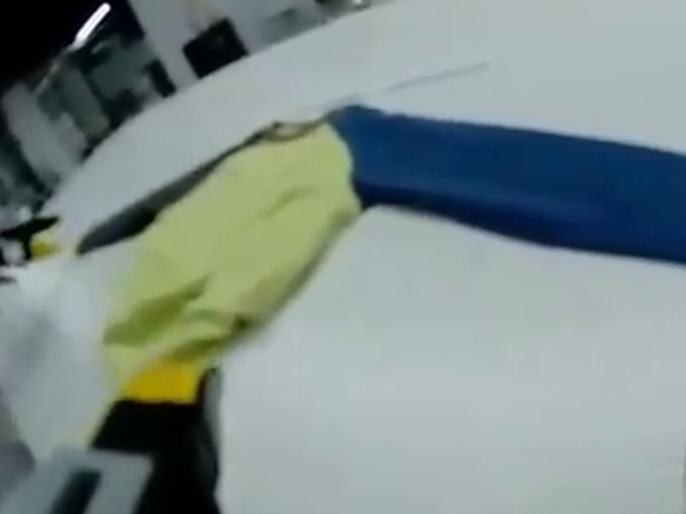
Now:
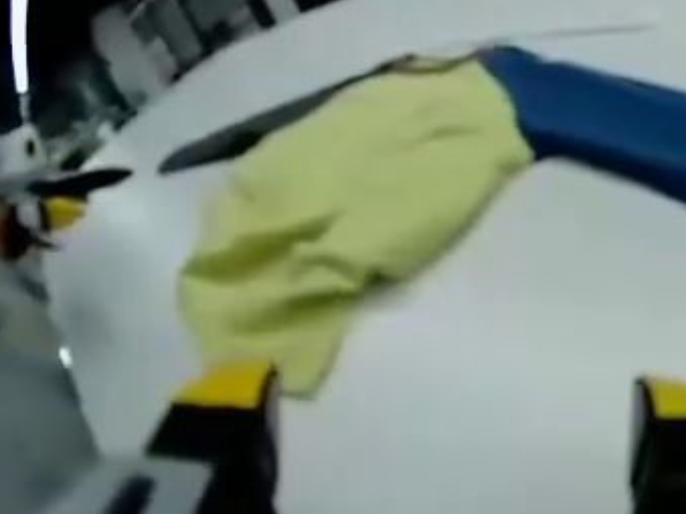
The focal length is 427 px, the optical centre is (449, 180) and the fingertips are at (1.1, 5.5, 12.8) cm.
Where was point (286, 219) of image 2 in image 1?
[176, 283]
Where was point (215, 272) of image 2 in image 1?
[128, 334]
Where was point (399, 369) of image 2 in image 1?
[260, 394]
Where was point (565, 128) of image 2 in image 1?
[388, 179]
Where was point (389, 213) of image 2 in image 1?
[248, 270]
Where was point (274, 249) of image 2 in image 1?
[170, 310]
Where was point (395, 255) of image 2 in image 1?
[251, 305]
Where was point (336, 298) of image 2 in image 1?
[214, 343]
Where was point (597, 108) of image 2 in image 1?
[420, 155]
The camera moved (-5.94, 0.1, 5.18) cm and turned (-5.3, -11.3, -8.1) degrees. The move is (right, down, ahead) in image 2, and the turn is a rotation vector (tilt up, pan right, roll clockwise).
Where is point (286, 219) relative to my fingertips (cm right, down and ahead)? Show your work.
Match in image 1: (176, 283)
Lens distortion: too large to triangulate
Depth by eye ~ 29.9 cm
Right of the camera ~ -12.1 cm
Down from the camera ~ 2.9 cm
From the fingertips = (right, down, depth) - fingertips = (-12.1, 2.9, 29.9) - (1.1, 5.5, 12.8) = (-13.2, -2.6, 17.1) cm
Is that point where the fingertips would close? no
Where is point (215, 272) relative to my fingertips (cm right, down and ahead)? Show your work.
Match in image 1: (128, 334)
Lens distortion: too large to triangulate
Depth by eye ~ 29.3 cm
Right of the camera ~ -18.3 cm
Down from the camera ~ 7.1 cm
From the fingertips = (right, down, depth) - fingertips = (-18.3, 7.1, 29.3) - (1.1, 5.5, 12.8) = (-19.4, 1.6, 16.5) cm
Is that point where the fingertips would close? no
